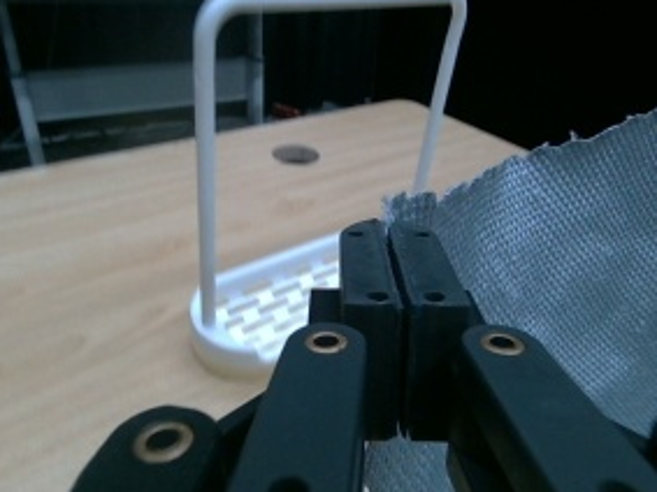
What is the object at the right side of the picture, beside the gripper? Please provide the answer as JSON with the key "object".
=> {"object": "grey-blue cloth"}
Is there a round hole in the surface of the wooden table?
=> Yes, there is a round hole in the tabletop.
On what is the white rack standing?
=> On the wooden table.
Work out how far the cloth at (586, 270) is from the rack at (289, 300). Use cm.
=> 17.7
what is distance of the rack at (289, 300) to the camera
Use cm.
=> 31.5
